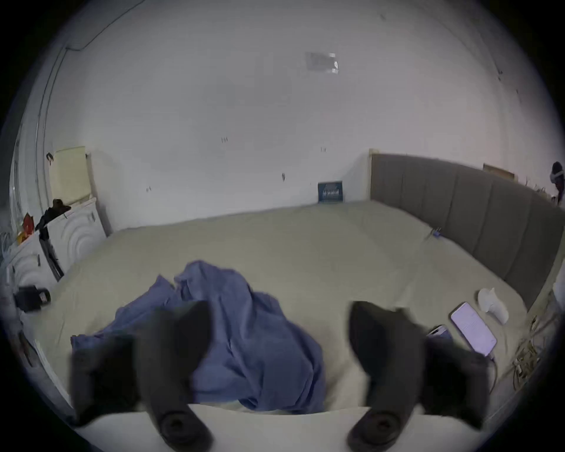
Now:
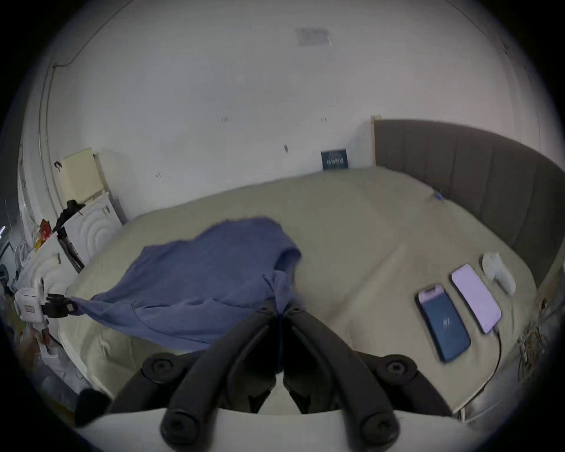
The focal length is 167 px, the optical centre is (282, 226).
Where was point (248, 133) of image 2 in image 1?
[246, 157]
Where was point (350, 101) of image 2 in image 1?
[350, 133]
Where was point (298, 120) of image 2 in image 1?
[298, 149]
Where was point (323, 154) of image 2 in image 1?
[320, 185]
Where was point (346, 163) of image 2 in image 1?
[341, 195]
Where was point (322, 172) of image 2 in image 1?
[318, 204]
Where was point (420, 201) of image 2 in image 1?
[419, 239]
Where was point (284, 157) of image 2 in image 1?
[281, 186]
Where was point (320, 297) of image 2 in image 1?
[331, 346]
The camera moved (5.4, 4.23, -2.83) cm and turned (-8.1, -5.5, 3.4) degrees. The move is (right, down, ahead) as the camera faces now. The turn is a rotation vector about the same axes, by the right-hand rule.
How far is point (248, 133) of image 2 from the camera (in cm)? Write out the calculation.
Match in image 1: (246, 157)
Lens distortion: too large to triangulate
Estimated depth ~ 93.9 cm
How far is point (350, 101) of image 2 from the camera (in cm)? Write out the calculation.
Match in image 1: (350, 133)
Lens distortion: too large to triangulate
Estimated depth ~ 83.2 cm
